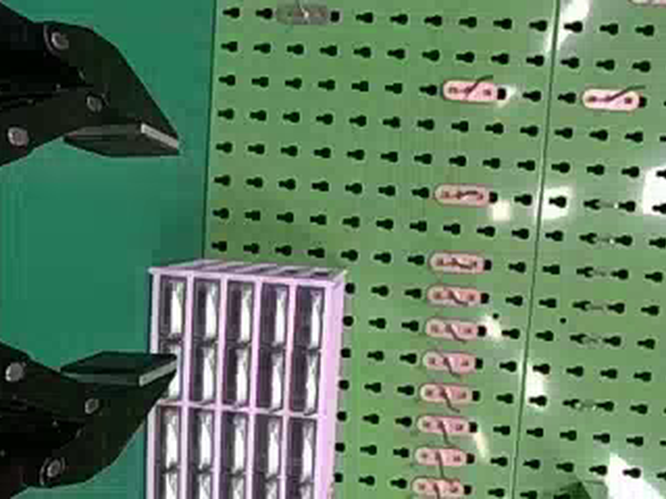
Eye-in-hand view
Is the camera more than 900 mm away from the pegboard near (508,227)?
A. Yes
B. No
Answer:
B
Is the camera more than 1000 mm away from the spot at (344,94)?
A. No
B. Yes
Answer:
A
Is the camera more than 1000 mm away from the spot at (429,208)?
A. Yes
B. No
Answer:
B
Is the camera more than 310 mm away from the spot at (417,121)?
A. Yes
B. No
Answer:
A
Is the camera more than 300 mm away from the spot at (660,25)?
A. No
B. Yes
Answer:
B
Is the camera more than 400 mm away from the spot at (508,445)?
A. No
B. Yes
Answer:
B
